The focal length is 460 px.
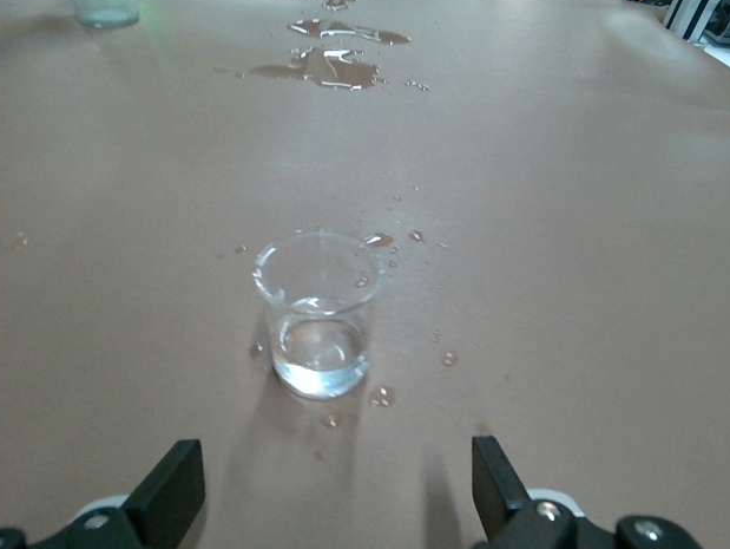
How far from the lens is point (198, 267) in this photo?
0.263 metres

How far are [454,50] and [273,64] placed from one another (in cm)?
23.0

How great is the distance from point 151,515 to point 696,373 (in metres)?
0.251

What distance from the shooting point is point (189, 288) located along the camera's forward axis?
9.90 inches

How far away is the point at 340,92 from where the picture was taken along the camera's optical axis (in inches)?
17.85

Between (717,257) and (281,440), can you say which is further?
(717,257)

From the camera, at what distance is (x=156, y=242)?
0.277m

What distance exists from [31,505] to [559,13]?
0.888 meters

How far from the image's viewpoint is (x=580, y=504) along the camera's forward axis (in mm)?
180

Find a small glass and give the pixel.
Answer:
(317,313)

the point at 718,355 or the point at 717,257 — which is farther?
the point at 717,257

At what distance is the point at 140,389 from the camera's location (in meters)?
0.206

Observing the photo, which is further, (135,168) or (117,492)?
(135,168)

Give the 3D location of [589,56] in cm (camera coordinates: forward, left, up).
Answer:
(57.9, -28.7, 28.0)

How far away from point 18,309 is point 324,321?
0.158m

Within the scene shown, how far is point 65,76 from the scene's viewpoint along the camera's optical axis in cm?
44.7

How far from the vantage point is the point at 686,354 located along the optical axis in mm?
237

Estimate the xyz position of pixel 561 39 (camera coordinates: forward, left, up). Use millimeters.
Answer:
(627, -273, 326)
